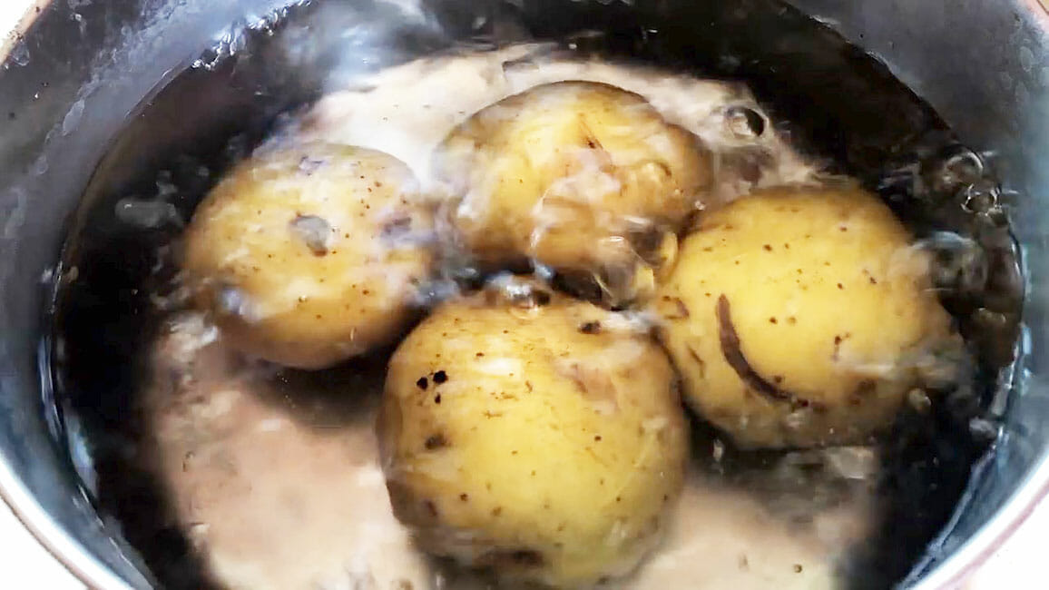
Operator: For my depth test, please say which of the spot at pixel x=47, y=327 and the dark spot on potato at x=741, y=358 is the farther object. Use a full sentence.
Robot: Of the spot at pixel x=47, y=327 and the dark spot on potato at x=741, y=358, the one with the larger depth is the spot at pixel x=47, y=327.
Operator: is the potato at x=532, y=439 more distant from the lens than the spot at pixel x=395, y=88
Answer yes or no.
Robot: no
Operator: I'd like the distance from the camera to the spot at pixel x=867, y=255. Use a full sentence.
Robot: The spot at pixel x=867, y=255 has a depth from the camera of 325 millimetres.
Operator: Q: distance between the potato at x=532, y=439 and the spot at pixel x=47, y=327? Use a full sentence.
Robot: A string stretched from the potato at x=532, y=439 to the spot at pixel x=47, y=327 would measure 142 millimetres.
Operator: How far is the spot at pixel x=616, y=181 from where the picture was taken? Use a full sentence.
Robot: The depth of the spot at pixel x=616, y=181 is 341 millimetres.
